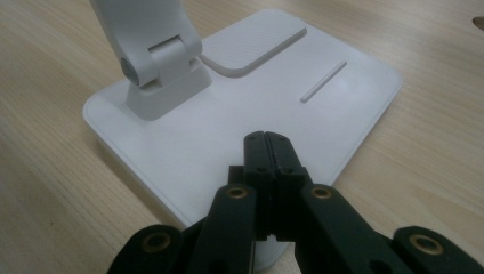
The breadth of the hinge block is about 0.016 m.
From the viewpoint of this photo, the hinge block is 0.117 m away.
